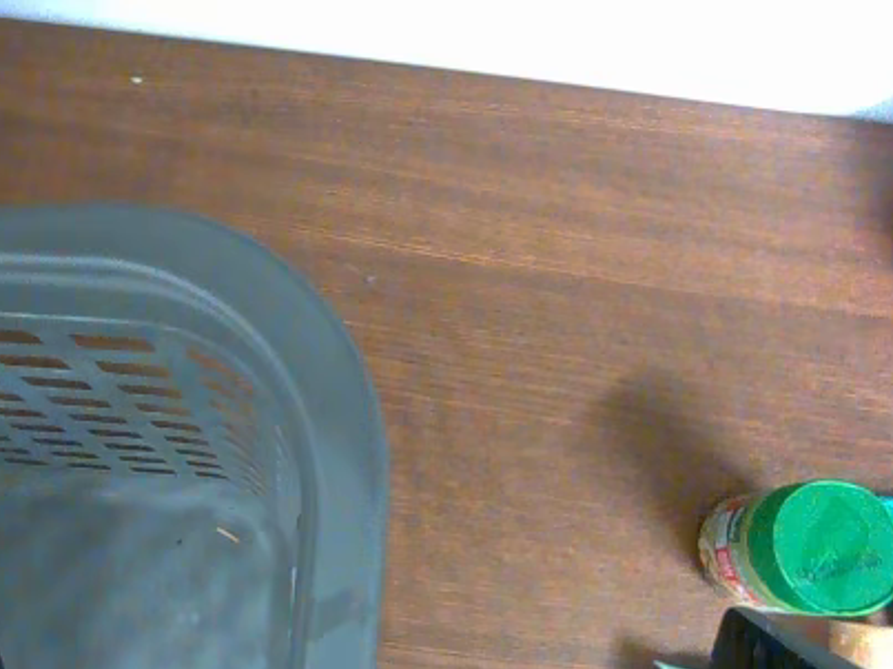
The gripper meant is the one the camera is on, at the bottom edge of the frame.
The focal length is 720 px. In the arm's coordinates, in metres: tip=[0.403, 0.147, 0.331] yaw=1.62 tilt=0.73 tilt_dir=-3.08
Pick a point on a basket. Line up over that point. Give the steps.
Basket: at (16, 413)
Going straight down, the gripper lands at: (358, 635)
Offset right in the image ≈ -0.145 m
Offset up in the image ≈ 0.081 m
Image right, in the arm's axes = (cos(yaw), sin(yaw)) = (cos(1.62), sin(1.62)) = (-0.049, 0.999)
Image up, in the arm's axes = (-sin(yaw), cos(yaw)) = (-0.999, -0.049)
Move = offset right × image right + offset up × image up = -0.145 × (-0.049, 0.999) + 0.081 × (-0.999, -0.049) = (-0.074, -0.149) m
New position = tip + move = (0.403, 0.147) + (-0.074, -0.149) = (0.329, -0.002) m
Distance to move = √((-0.074)² + (-0.149)²) = 0.166 m
Lined up already (within 0.02 m)? 0.166 ≥ 0.02, so no
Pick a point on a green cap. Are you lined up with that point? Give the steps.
Green cap: at (825, 534)
Going straight down, the gripper lands at: (358, 635)
Offset right in the image ≈ 0.230 m
Offset up in the image ≈ 0.041 m
Image right, in the arm's axes = (cos(yaw), sin(yaw)) = (cos(1.62), sin(1.62)) = (-0.049, 0.999)
Image up, in the arm's axes = (-sin(yaw), cos(yaw)) = (-0.999, -0.049)
Move = offset right × image right + offset up × image up = 0.230 × (-0.049, 0.999) + 0.041 × (-0.999, -0.049) = (-0.052, 0.228) m
New position = tip + move = (0.403, 0.147) + (-0.052, 0.228) = (0.351, 0.375) m
Distance to move = √((-0.052)² + 0.228²) = 0.234 m
Lined up (within 0.02 m)? 0.234 ≥ 0.02, so no
